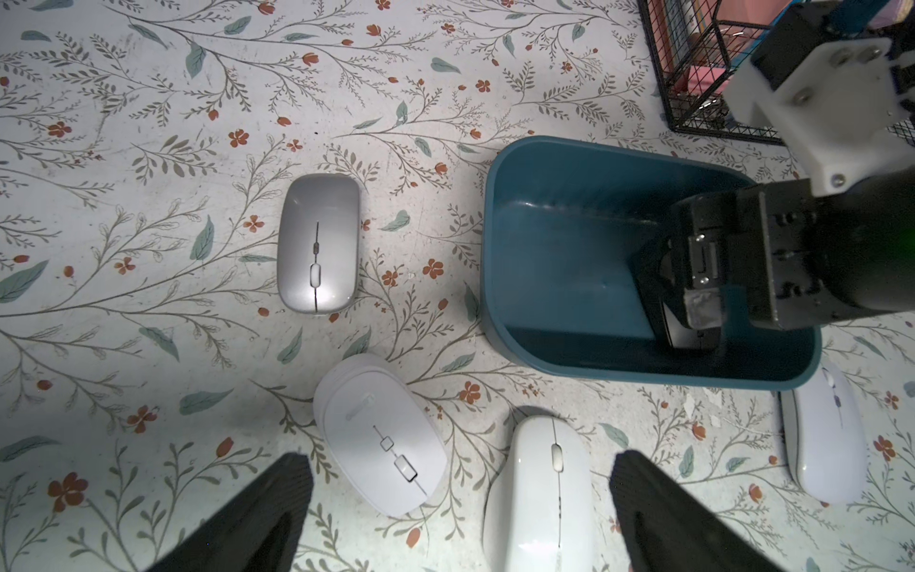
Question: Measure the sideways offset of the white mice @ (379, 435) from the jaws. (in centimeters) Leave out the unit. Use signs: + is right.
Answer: -4.7

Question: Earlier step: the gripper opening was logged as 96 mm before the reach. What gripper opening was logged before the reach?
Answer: 96 mm

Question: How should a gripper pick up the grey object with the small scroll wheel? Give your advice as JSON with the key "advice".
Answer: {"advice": "Grip it gently across its narrower width, by the two long sides, and avoid pressing on the buttons or scroll wheel."}

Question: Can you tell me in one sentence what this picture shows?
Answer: Several computer mice lie on a floral-patterned surface around a blue-green bin, with a robot gripper reaching into the bin and a black wire basket in the corner.

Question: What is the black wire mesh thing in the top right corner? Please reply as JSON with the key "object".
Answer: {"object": "wire basket"}

